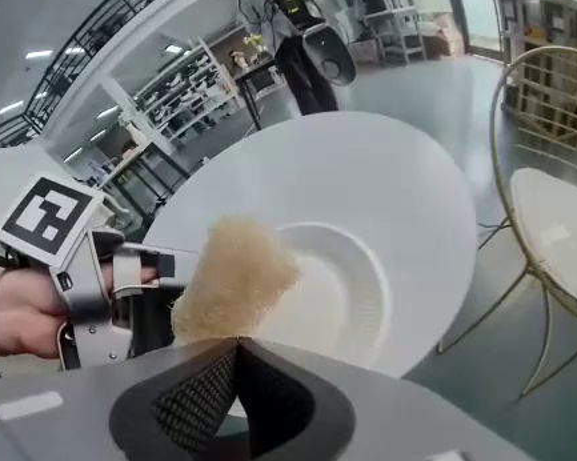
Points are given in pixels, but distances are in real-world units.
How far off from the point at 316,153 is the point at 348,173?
0.253 feet

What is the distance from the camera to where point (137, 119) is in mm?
3384

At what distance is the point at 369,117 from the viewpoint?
12.51 inches

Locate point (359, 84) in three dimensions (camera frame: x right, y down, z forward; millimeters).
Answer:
(963, -1821, 2284)

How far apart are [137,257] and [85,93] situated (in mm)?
5709

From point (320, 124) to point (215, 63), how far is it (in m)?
4.635

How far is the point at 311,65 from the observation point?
1.341 metres

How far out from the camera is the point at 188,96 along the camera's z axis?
3613 millimetres

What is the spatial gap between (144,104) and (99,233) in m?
5.406

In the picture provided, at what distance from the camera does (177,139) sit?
4134 mm

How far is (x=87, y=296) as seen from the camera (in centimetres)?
7.9

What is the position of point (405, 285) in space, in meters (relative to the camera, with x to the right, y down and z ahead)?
(0.096, 0.043, 0.156)

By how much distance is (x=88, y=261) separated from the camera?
85 mm

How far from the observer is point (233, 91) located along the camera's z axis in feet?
12.380

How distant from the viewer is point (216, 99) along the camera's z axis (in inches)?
149.62

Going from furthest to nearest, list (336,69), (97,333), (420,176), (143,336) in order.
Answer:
(336,69), (420,176), (143,336), (97,333)

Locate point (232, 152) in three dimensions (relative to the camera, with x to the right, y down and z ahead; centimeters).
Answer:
(-12.2, -18.0, 43.4)

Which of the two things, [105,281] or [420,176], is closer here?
[105,281]

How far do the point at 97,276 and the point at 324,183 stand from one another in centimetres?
25.7

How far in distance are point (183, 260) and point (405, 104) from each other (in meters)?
2.215

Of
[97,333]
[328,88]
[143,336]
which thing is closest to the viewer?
[97,333]

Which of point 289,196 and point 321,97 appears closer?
point 289,196

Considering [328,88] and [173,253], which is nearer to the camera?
[173,253]
